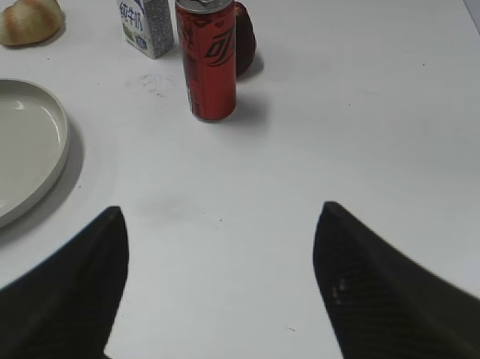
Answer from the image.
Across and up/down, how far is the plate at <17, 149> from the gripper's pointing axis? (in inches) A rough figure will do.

left by 8 inches, down by 4 inches

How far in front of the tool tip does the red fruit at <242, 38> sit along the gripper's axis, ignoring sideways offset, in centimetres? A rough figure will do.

approximately 36 centimetres

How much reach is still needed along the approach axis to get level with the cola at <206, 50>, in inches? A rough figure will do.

approximately 11 inches

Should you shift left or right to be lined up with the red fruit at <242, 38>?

right

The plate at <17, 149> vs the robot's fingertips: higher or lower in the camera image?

higher

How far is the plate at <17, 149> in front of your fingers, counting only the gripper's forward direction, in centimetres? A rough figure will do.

approximately 29 centimetres

